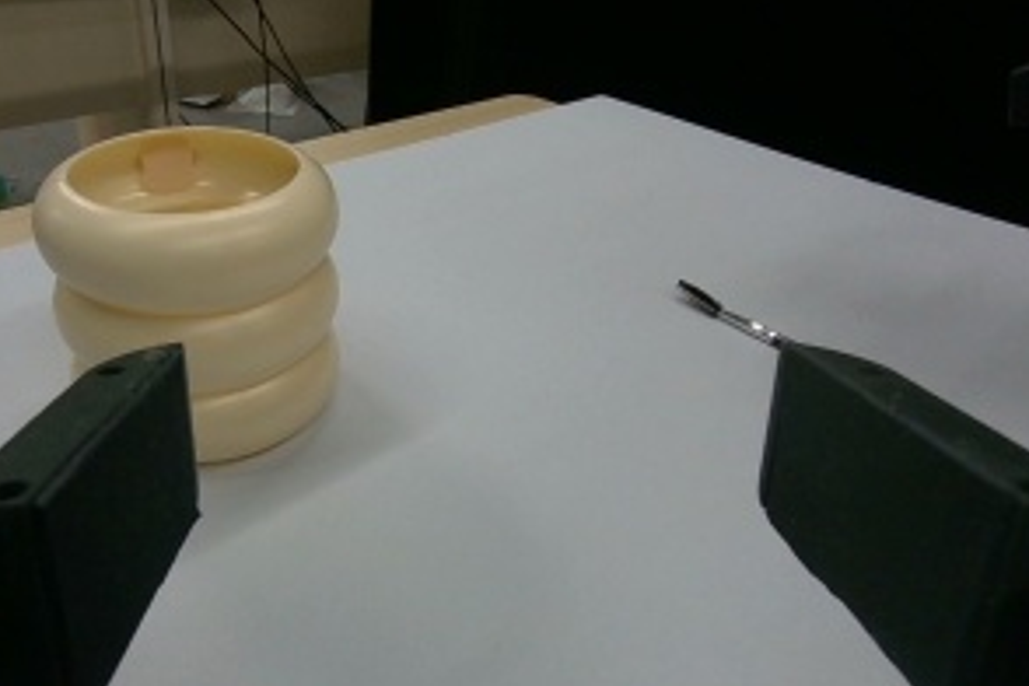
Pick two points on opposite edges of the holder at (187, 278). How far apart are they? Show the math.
Real size ≈ 9.6 cm
Edge pixels: (54, 295), (337, 295)
Size in pixels = 337 - 54 = 283 px
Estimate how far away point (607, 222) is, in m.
0.484
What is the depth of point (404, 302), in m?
0.388
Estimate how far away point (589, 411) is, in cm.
32.2
